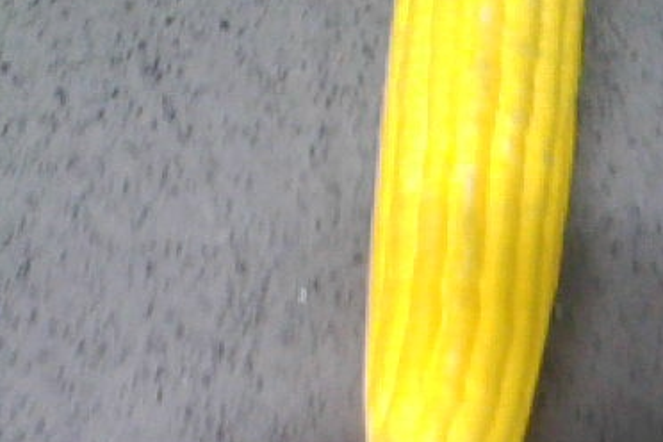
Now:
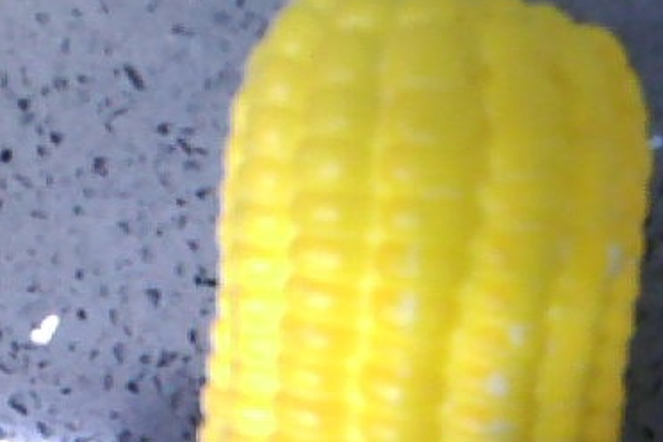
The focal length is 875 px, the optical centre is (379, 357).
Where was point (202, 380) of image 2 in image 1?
[362, 107]
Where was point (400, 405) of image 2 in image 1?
[484, 7]
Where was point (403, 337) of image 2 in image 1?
out of view
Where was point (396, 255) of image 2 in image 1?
out of view
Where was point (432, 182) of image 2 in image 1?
out of view
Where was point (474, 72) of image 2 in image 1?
out of view
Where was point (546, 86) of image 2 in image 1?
out of view
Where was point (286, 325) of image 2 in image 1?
out of view
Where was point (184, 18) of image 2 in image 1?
out of view
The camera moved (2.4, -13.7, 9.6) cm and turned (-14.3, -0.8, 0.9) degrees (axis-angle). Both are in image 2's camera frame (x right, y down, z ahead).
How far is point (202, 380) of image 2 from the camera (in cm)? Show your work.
In image 1: (362, 107)
Lens distortion: small
With the camera's turn undone = (362, 107) rotated by (14.3, 0.8, -0.9) degrees = (367, -153)
Shift in y = -153 - 380 = -533 px
Pixels from centre = -153 - 357 = -510 px
Depth = (focal length * move down - pixels from centre * move ahead) / shift = (875 * (-13.7) - (-510) * 9.6) / (-533) = (-11987.5 - (-4896)) / (-533) = -7091.5 / (-533) = 13.3 cm
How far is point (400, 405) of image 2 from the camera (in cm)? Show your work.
In image 1: (484, 7)
Lens distortion: small
With the camera's turn undone = (484, 7) rotated by (14.3, 0.8, -0.9) degrees = (505, -284)
Shift in y = -284 - 405 = -689 px
Pixels from centre = -284 - 357 = -641 px
Depth = (focal length * move down - pixels from centre * move ahead) / shift = (875 * (-13.7) - (-641) * 9.6) / (-689) = (-11987.5 - (-6153.6)) / (-689) = -5833.9 / (-689) = 8.5 cm
